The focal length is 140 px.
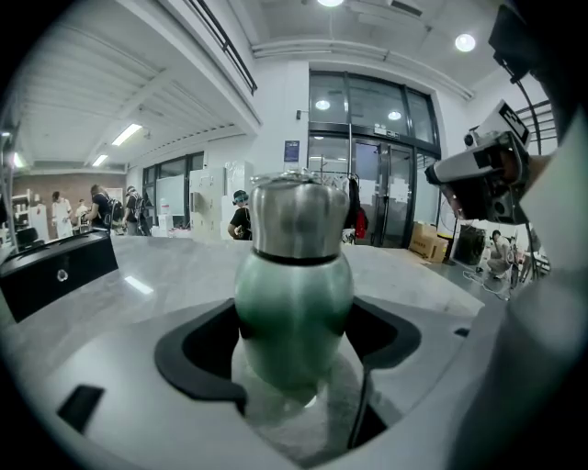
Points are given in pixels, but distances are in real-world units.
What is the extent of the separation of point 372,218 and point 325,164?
1.675m

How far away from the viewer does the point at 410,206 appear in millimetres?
2815

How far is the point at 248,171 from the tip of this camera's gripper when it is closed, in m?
3.058

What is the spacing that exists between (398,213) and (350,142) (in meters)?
2.034

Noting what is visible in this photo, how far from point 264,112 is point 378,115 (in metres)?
2.803

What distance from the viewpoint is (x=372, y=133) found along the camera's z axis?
2.540 m

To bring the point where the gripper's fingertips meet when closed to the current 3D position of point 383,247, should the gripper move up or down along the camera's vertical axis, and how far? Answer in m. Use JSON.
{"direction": "down", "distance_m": 0.312}

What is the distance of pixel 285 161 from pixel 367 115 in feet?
7.933

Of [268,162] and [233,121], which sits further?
[268,162]

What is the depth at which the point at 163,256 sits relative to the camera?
11.04 inches

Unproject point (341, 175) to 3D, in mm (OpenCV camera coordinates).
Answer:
(999, -1171, 2634)

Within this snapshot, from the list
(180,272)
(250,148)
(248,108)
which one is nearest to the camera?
(180,272)

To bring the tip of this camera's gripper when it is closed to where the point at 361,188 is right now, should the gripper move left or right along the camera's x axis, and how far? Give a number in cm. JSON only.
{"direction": "right", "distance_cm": 158.5}

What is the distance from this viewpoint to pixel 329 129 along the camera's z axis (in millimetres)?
2670

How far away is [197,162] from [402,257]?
19.283ft

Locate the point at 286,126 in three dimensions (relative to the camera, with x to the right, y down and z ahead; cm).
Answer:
(-13.5, -233.3, 259.0)

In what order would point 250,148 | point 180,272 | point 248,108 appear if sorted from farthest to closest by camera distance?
1. point 250,148
2. point 248,108
3. point 180,272

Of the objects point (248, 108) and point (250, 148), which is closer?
point (248, 108)

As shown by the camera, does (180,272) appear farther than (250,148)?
No

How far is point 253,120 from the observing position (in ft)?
7.636

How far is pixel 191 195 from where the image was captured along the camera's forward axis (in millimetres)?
2657

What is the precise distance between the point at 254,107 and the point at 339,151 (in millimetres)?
2021

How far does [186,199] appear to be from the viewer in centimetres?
359.5

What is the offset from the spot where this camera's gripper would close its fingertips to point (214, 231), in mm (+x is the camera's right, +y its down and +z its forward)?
(-1704, -78, 2687)

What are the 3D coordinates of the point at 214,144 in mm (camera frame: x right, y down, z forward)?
(-1937, -2207, 2850)

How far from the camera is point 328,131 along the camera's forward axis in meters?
2.707

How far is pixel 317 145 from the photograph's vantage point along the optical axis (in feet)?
9.338
